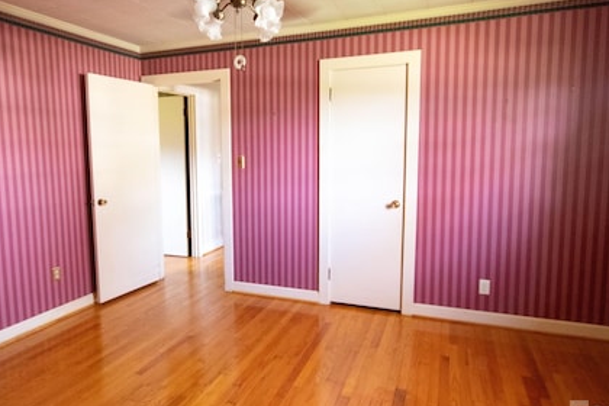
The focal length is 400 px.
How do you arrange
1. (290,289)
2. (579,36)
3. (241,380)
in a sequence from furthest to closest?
(290,289) > (579,36) > (241,380)

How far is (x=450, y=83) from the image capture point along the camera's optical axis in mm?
3067

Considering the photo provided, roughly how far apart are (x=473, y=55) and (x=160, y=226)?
3186 mm

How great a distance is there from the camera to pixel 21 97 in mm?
2621

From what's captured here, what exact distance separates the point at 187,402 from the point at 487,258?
2328mm

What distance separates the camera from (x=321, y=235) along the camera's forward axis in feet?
11.6

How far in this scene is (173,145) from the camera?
4.76 metres

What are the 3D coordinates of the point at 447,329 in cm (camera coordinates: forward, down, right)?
(318, 93, 103)

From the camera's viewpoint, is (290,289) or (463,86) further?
(290,289)

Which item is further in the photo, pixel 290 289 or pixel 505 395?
pixel 290 289

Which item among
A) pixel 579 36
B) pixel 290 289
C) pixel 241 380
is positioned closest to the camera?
pixel 241 380

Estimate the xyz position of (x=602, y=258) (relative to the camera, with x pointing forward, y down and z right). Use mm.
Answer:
(3013, 361, 1992)

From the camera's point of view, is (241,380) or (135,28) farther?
(135,28)

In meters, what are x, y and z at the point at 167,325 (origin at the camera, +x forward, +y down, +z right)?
(3.03, 0.94, -1.08)

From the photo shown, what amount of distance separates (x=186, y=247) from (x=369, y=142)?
2.78 meters

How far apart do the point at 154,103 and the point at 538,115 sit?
3227mm

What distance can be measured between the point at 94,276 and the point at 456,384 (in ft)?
9.42

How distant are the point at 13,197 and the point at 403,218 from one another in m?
2.96

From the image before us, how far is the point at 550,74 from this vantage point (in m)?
2.89

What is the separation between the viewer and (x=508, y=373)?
2.62 meters

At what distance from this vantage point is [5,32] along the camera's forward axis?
2.47 metres

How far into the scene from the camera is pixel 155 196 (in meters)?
3.89

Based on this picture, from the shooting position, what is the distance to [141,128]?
360cm
